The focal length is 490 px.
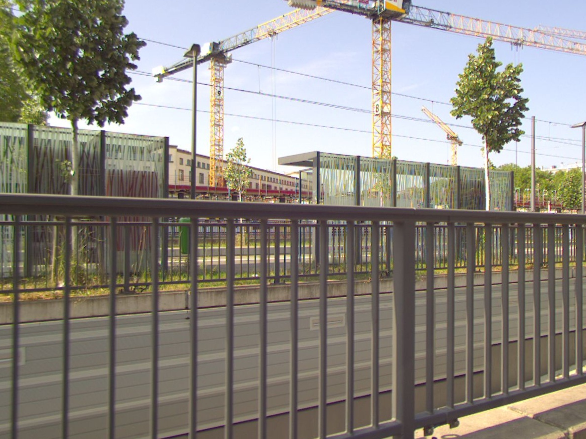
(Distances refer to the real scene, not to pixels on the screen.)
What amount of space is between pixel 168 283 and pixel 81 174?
121 inches

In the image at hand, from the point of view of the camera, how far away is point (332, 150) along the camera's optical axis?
38.6ft

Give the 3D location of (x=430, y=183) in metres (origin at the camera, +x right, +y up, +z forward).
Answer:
(3.82, 0.97, 13.49)

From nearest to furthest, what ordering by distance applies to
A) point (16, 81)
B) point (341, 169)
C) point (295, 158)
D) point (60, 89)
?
point (16, 81)
point (60, 89)
point (341, 169)
point (295, 158)

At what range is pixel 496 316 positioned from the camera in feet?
35.8

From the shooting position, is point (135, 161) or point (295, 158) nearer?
point (135, 161)

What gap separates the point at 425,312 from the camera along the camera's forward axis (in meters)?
9.62

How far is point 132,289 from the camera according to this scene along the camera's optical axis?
700 centimetres

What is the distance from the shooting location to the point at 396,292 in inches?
370

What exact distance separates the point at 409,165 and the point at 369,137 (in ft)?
160

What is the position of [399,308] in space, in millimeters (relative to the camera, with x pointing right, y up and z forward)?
(2043, -1653, 9382)

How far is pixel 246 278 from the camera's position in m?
9.28

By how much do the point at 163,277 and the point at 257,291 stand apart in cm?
151

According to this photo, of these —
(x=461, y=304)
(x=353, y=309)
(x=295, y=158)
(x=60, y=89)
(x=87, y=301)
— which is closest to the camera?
(x=87, y=301)

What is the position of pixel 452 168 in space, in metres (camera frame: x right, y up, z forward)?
(4.55, 1.38, 13.87)

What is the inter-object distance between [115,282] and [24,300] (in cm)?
120

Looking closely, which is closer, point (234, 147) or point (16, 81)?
point (16, 81)

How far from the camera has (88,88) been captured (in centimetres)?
809

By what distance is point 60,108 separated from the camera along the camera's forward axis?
769cm

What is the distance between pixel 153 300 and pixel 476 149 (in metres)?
9.49

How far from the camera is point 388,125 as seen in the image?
198ft

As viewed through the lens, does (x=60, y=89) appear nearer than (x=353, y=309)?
Yes

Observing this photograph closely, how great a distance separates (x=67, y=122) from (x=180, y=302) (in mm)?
3289
